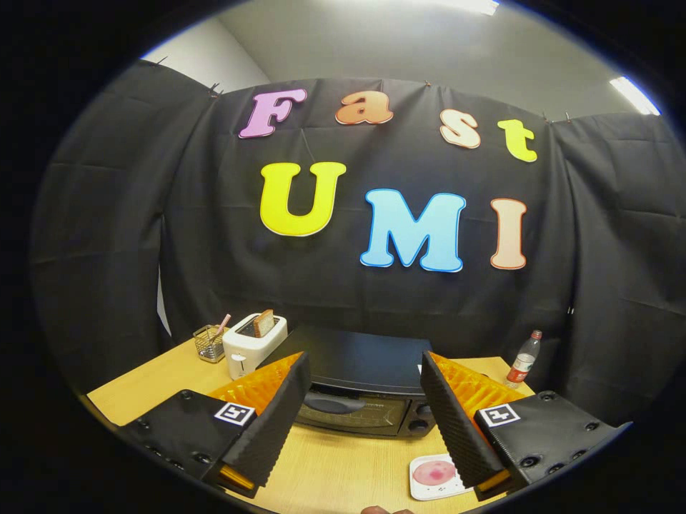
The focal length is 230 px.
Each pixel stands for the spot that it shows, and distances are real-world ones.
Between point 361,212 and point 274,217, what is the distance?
1.041 feet

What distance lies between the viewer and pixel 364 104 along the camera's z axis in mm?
772

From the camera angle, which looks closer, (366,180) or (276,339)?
(276,339)

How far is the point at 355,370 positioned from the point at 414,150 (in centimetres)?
81.7

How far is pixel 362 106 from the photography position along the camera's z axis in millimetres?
774

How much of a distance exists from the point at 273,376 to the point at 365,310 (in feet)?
2.331

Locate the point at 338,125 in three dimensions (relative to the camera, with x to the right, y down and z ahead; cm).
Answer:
(-3.7, -59.9, 79.2)

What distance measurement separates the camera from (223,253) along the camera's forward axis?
2.811ft

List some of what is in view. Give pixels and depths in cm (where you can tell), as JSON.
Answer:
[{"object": "pale grey ceiling", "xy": [409, 50]}, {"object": "desk", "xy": [337, 471]}, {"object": "closed oven", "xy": [355, 390], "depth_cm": 30.0}]

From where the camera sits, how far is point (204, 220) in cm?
86.9

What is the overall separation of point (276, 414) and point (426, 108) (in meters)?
1.094

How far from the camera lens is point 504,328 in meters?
0.703

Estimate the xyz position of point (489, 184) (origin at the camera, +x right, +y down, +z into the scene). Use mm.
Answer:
(535, -321, 710)

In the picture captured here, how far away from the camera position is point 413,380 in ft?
1.052

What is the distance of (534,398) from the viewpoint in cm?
5.2

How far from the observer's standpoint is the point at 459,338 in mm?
735
